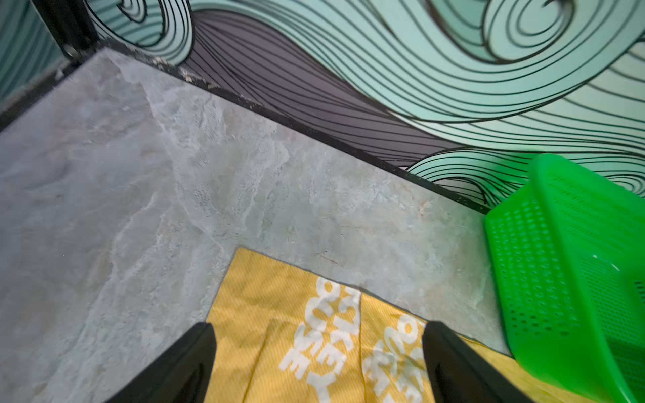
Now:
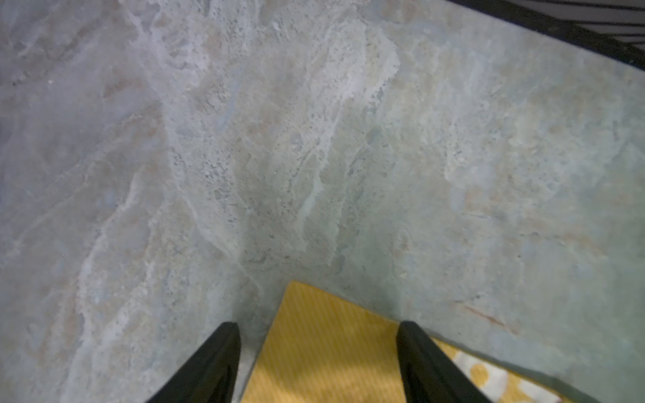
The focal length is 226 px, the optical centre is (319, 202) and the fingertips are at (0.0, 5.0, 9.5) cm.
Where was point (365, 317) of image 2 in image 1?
[275, 262]
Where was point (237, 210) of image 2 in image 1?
[211, 211]
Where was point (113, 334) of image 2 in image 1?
[131, 273]
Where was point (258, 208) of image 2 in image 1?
[222, 210]
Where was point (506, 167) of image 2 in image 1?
[334, 199]
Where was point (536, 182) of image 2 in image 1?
[346, 206]
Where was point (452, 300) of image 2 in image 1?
[315, 253]
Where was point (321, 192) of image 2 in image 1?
[254, 205]
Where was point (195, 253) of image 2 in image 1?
[186, 231]
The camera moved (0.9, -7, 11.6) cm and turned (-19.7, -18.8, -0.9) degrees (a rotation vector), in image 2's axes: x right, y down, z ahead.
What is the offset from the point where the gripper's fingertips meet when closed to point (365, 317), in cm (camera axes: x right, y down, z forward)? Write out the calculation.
In image 1: (275, 262)
Lens distortion: small
Without the rotation = (275, 262) rotated by (19.7, 18.8, 0.9) degrees = (351, 182)
Shift in y = 182 − 317 = -135 px
Pixels from centre = 182 − 202 = -20 px
Depth = (focal length × move down − pixels from centre × move ahead) ÷ shift = (226 × (-7) − (-20) × 11.6) ÷ (-135) = (-1582 − (-232)) ÷ (-135) = -1350 ÷ (-135) = 10.0 cm
Right of the camera ≈ 2.0 cm
Down from the camera ≈ 4.8 cm
Offset = (right, down, depth) − fingertips = (2.0, 4.8, 10.0) − (0.0, 5.0, 9.5) = (2.0, -0.2, 0.5) cm
Between the fingers? maybe
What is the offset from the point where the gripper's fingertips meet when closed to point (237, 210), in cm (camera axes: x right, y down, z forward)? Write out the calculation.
In image 1: (211, 211)
Lens distortion: small
Without the rotation = (211, 211) rotated by (19.7, 18.8, 0.9) degrees = (291, 132)
Shift in y = 132 − 210 = -78 px
Pixels from centre = 132 − 202 = -70 px
Depth = (focal length × move down − pixels from centre × move ahead) ÷ shift = (226 × (-7) − (-70) × 11.6) ÷ (-78) = (-1582 − (-812)) ÷ (-78) = -770 ÷ (-78) = 9.9 cm
Right of the camera = (x − centre x) × depth ÷ focal length = (237 − 319) × 9.9 ÷ 226 = -3.6 cm
Down from the camera = (y − centre y) × depth ÷ focal length = (210 − 202) × 9.9 ÷ 226 = 0.4 cm
Offset = (right, down, depth) − fingertips = (-3.6, 0.4, 9.9) − (0.0, 5.0, 9.5) = (-3.6, -4.6, 0.4) cm
Between the fingers? no
